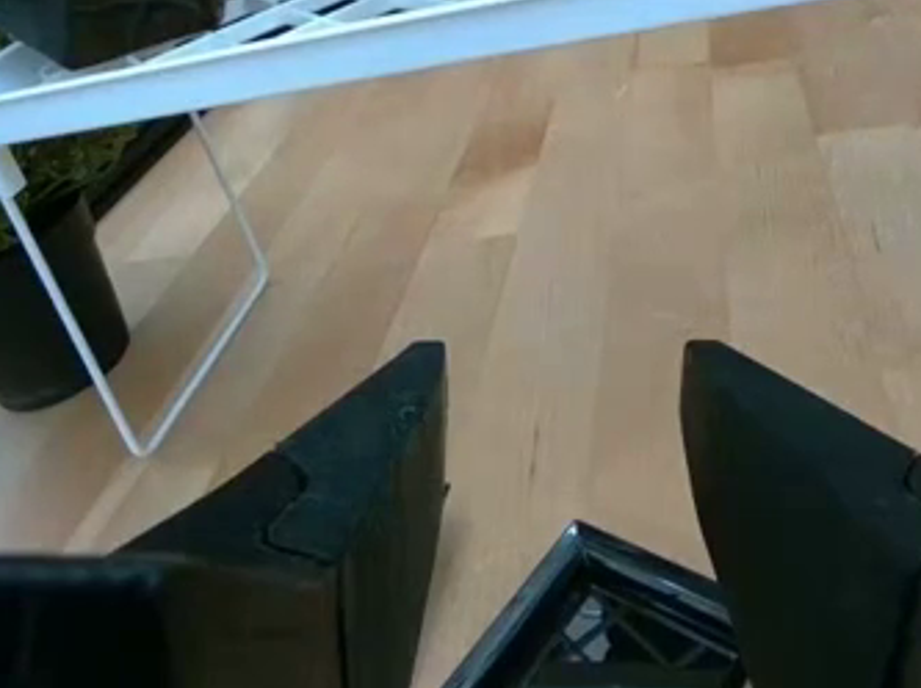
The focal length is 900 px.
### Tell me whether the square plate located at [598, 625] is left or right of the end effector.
Right!

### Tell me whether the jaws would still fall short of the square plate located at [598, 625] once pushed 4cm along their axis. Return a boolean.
true

